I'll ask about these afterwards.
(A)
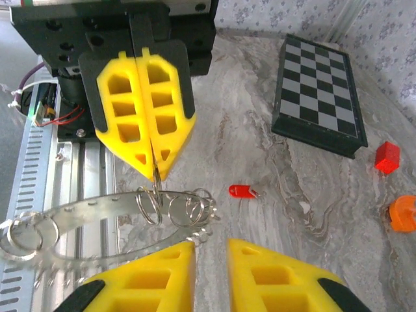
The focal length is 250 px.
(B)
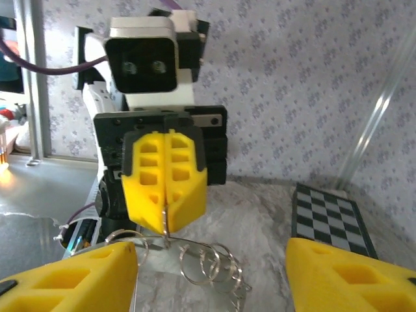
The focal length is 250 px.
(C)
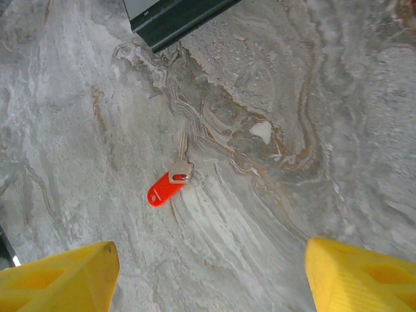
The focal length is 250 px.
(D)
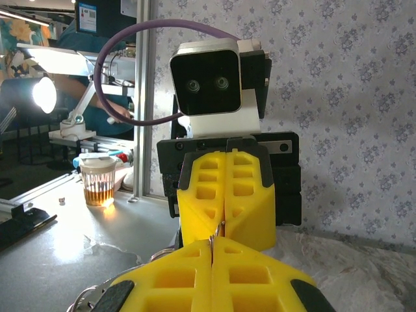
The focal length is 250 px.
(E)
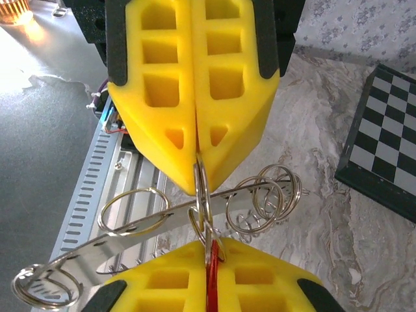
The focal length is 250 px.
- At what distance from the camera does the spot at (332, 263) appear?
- 0.372 m
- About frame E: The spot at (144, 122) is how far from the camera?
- 0.071 m
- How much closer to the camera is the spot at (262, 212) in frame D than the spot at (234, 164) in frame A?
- 0.319 m
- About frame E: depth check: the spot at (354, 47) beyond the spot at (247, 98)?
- yes
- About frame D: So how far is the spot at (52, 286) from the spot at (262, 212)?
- 0.465 m
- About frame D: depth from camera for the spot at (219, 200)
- 0.124 m
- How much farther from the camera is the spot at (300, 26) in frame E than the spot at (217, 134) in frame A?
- 0.176 m
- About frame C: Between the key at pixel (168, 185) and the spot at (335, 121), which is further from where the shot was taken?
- the key at pixel (168, 185)
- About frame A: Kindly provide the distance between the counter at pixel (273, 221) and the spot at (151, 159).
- 0.304 m
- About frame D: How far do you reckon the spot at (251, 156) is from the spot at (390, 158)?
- 0.644 m
